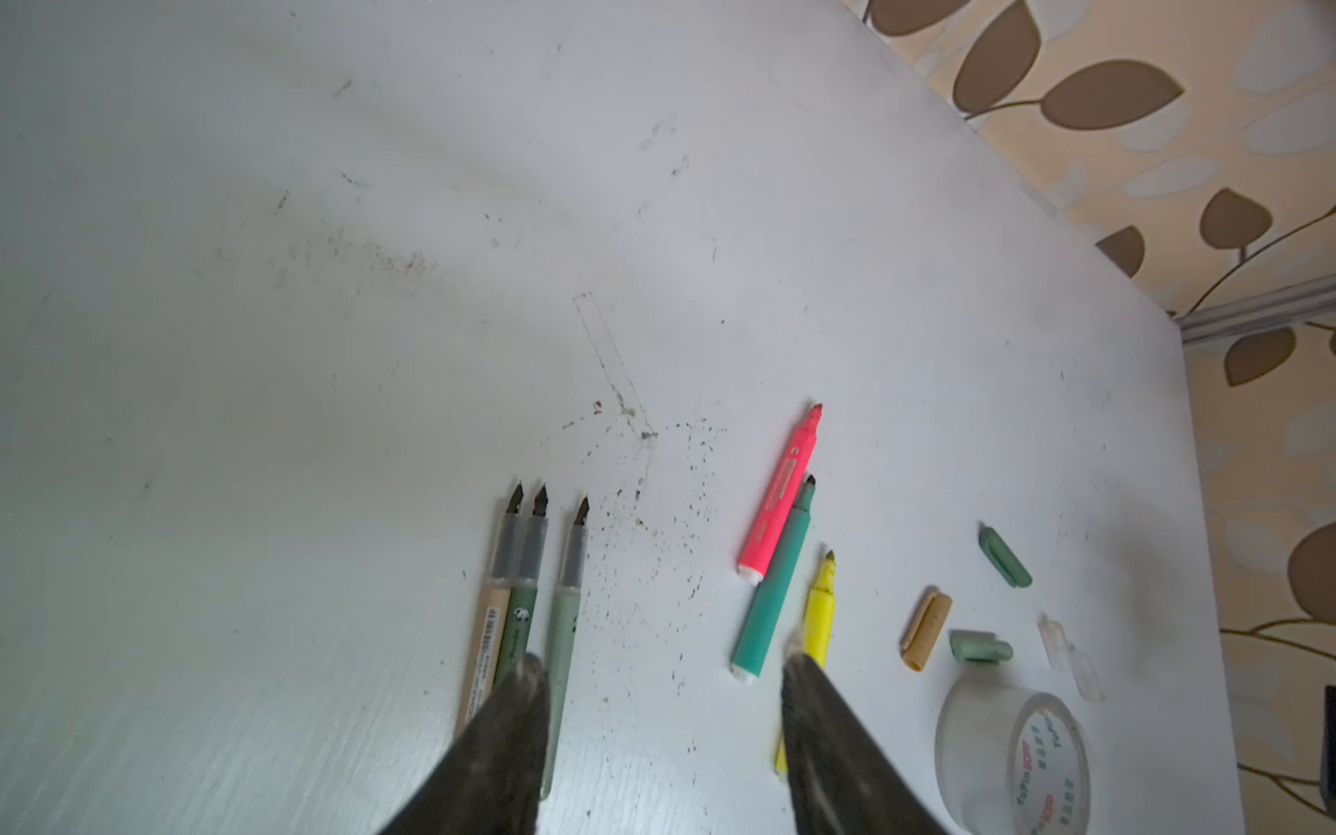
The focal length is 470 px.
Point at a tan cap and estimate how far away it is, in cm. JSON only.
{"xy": [927, 627], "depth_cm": 32.1}
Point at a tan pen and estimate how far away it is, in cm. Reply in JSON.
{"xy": [485, 634], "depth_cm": 20.0}
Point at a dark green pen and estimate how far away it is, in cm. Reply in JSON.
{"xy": [523, 614], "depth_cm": 20.8}
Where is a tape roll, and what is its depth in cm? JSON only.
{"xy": [1014, 753], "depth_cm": 28.2}
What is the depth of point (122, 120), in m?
0.185
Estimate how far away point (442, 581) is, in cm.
20.5
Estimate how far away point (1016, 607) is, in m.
0.384
